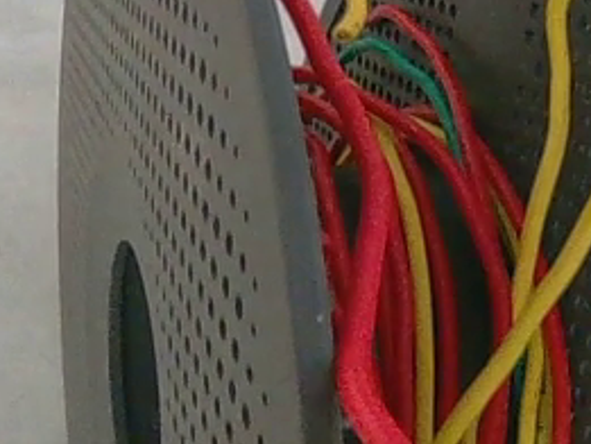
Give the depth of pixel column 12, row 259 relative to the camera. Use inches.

10.5in

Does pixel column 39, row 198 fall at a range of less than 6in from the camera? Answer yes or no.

no

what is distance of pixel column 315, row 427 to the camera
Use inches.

3.0in

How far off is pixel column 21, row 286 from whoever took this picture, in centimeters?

26.4cm

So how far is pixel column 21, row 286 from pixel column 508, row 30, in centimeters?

16.9cm

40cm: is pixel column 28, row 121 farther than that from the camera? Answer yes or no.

no

